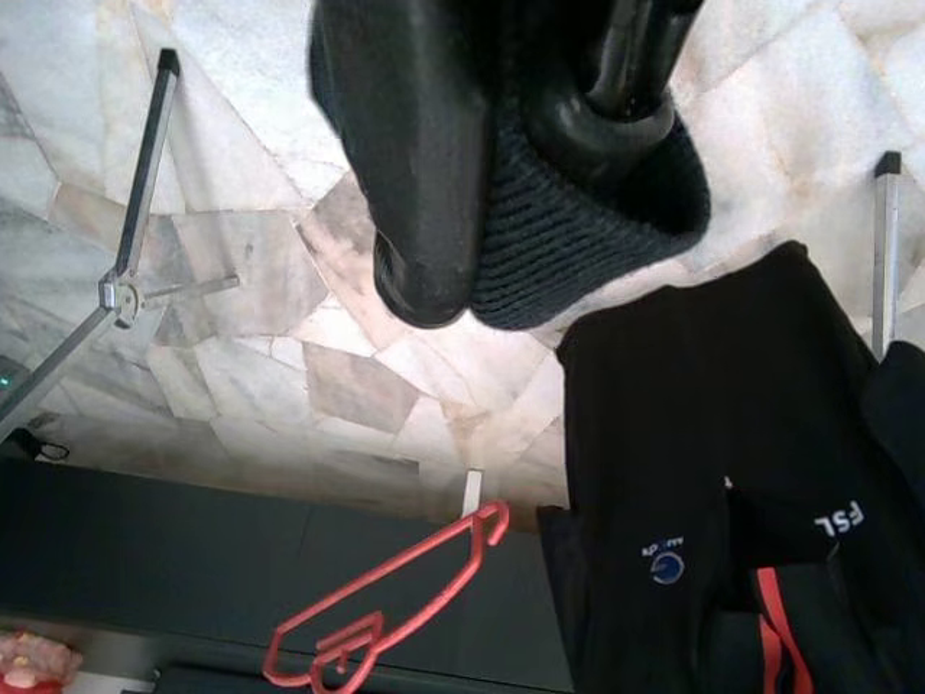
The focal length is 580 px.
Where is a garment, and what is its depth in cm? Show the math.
Location: (740, 498)
Opposite edges: (567, 468), (902, 468)
Apparent size = 902 - 567 = 335 px
Actual size ≈ 35.3 cm
Depth = focal length × actual size / apparent size = 580 × 35.3 / 335 = 61.1 cm
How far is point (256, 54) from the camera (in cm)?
81.9
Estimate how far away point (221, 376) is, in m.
1.352
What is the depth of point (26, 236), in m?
1.102
